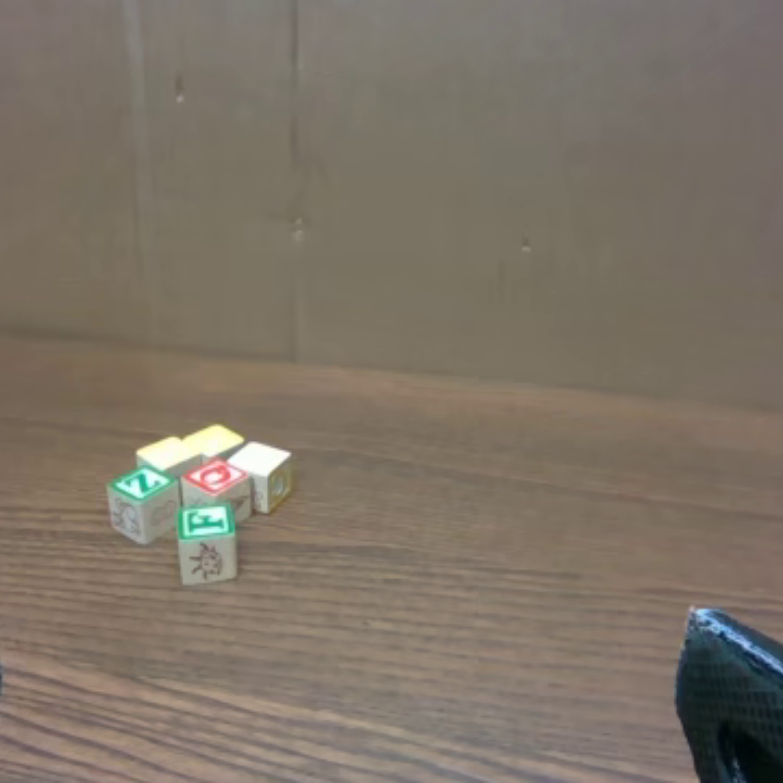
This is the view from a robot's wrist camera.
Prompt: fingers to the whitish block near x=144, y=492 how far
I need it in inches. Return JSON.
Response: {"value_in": 12.9}

